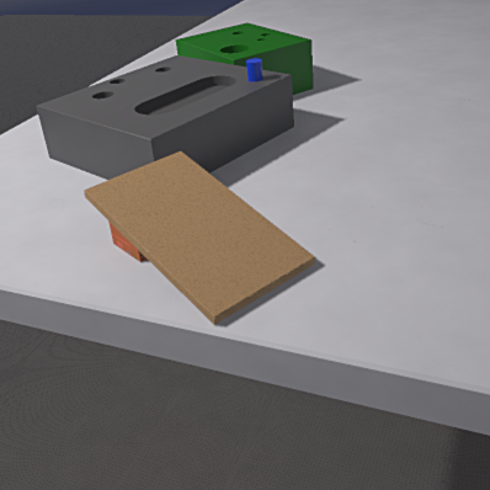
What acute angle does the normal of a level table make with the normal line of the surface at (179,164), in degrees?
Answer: Approx. 14 degrees.
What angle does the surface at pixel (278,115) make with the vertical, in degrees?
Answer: Approx. 0 degrees.
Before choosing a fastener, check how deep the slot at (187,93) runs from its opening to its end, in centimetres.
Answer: Approx. 1.0 centimeters.
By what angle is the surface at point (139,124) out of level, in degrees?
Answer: Approx. 0 degrees.
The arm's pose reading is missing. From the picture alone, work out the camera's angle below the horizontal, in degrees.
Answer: Approx. 32 degrees.
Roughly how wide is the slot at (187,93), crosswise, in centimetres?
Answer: Approx. 4.0 centimeters.
